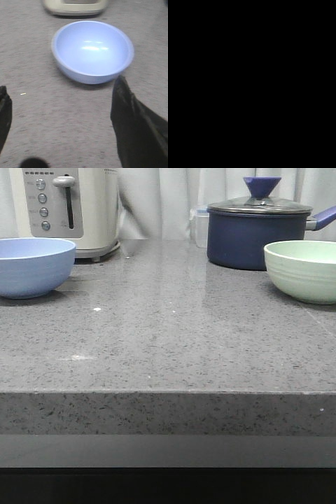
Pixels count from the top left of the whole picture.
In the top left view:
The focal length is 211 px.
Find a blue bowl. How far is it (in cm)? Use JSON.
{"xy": [91, 52], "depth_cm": 40.4}
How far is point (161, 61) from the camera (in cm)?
41.6
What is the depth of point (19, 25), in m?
0.46
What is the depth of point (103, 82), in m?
0.33
